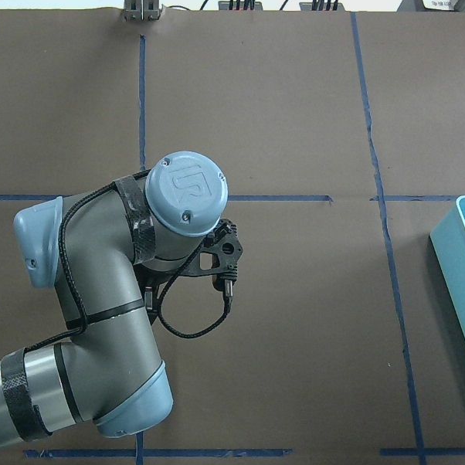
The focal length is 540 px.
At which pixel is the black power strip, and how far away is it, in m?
(326, 2), 1.128 m
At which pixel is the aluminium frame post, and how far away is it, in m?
(140, 1), 0.988 m
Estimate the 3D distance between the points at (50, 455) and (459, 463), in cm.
57.5
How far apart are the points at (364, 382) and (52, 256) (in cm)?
54.6
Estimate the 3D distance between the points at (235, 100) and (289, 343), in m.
0.45
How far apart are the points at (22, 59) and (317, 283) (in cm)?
65.8
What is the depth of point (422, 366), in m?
0.80
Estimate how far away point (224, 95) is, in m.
0.97
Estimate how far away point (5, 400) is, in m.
0.46
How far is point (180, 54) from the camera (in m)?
1.00
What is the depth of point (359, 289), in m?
0.85
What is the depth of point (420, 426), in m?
0.77
